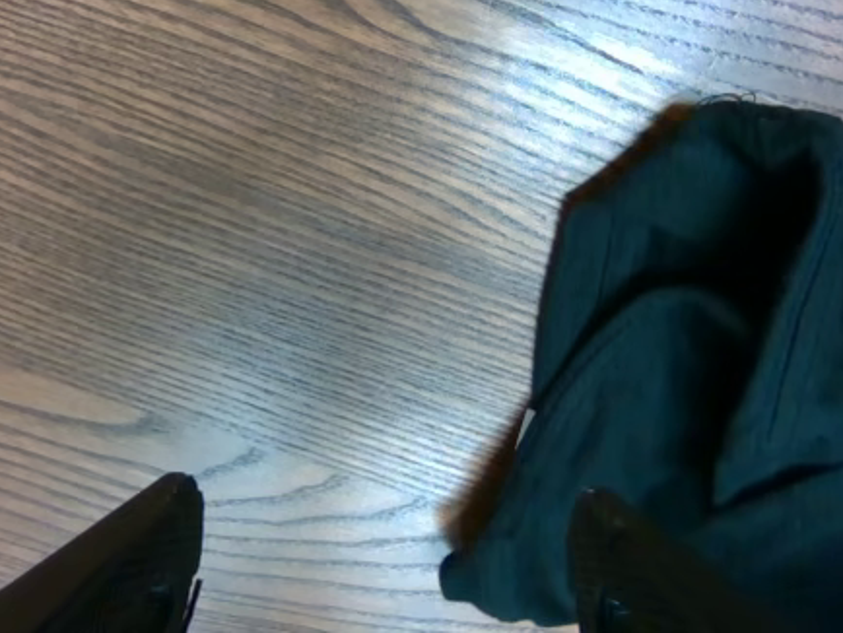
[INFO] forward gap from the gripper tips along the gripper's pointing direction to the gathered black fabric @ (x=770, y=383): 83 mm
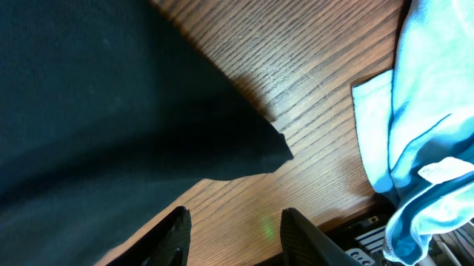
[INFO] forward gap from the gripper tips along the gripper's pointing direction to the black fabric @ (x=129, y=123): 59 mm
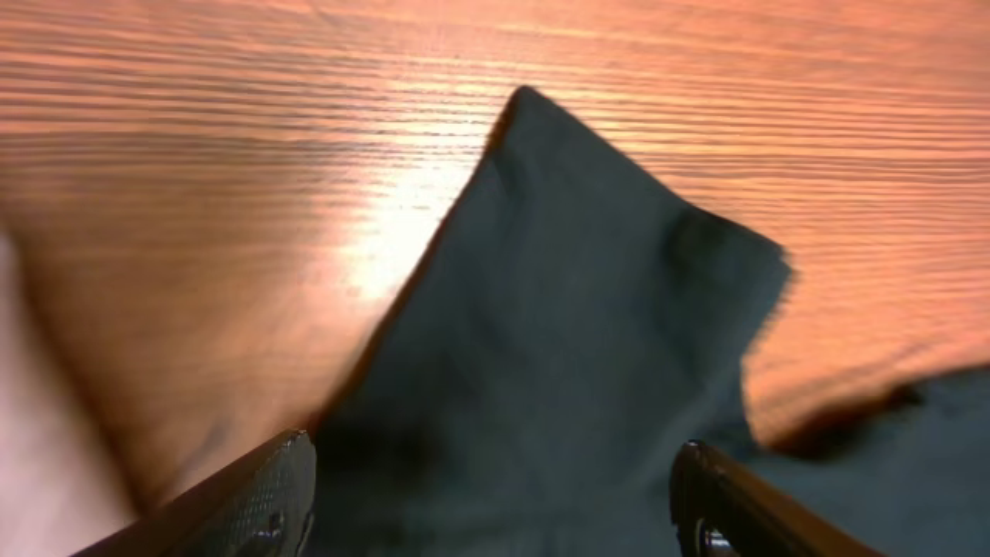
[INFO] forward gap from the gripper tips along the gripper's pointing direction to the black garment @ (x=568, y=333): 98 mm
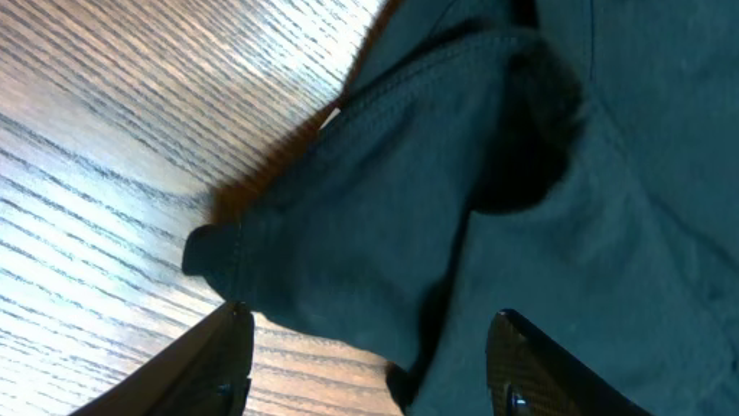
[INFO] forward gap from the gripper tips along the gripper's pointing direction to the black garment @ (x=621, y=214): 77 mm
